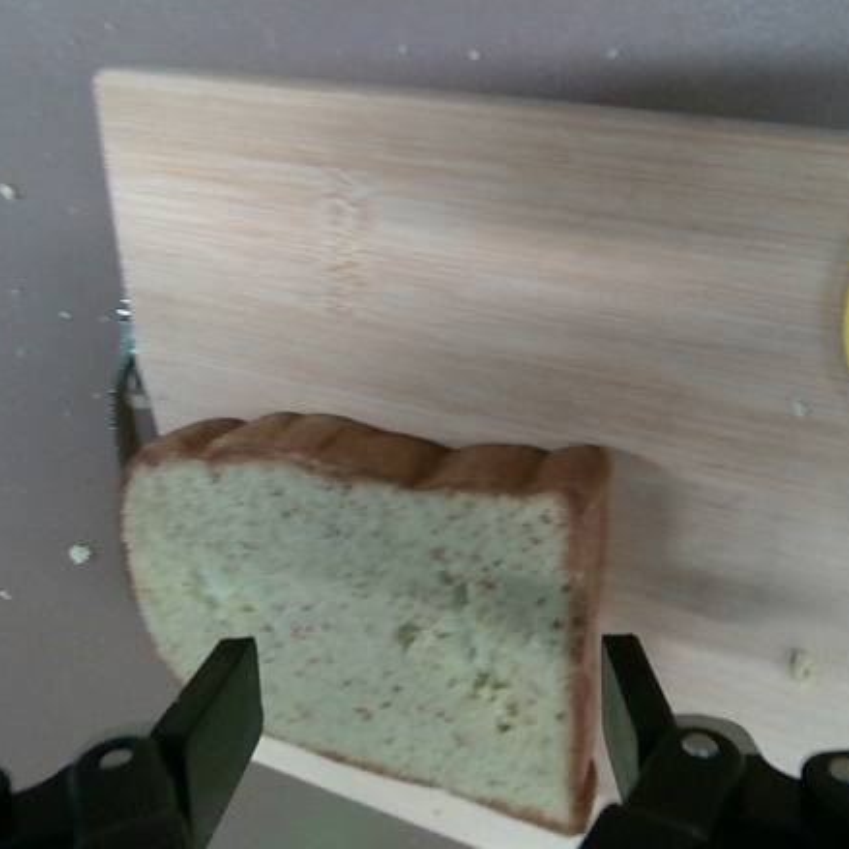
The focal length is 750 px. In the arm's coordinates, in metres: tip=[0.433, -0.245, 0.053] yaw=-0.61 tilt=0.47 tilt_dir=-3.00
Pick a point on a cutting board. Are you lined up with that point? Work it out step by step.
Cutting board: at (451, 269)
Spot straight below the gripper: (469, 590)
Offset right in the image ≈ -0.010 m
Offset up in the image ≈ 0.076 m
Image right, in the arm's axes = (cos(yaw), sin(yaw)) = (cos(-0.61), sin(-0.61)) = (0.820, -0.573)
Image up, in the arm's axes = (-sin(yaw), cos(yaw)) = (0.573, 0.820)
Move = offset right × image right + offset up × image up = -0.010 × (0.820, -0.573) + 0.076 × (0.573, 0.820) = (0.035, 0.068) m
Goal = tip + move = (0.433, -0.245) + (0.035, 0.068) = (0.468, -0.177) m
Distance to move = √(0.035² + 0.068²) = 0.076 m
Lined up (within 0.02 m)? 0.076 ≥ 0.02, so no
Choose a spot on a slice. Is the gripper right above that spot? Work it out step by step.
Slice: at (412, 579)
Spot straight below the gripper: (469, 590)
Offset right in the image ≈ -0.015 m
Offset up in the image ≈ -0.001 m
Image right, in the arm's axes = (cos(yaw), sin(yaw)) = (cos(-0.61), sin(-0.61)) = (0.820, -0.573)
Image up, in the arm's axes = (-sin(yaw), cos(yaw)) = (0.573, 0.820)
Move = offset right × image right + offset up × image up = -0.015 × (0.820, -0.573) + (-0.001) × (0.573, 0.820) = (-0.013, 0.008) m
Goal = tip + move = (0.433, -0.245) + (-0.013, 0.008) = (0.420, -0.237) m
Distance to move = √((-0.013)² + 0.008²) = 0.015 m
Lined up (within 0.02 m)? 0.015 < 0.02, so yes
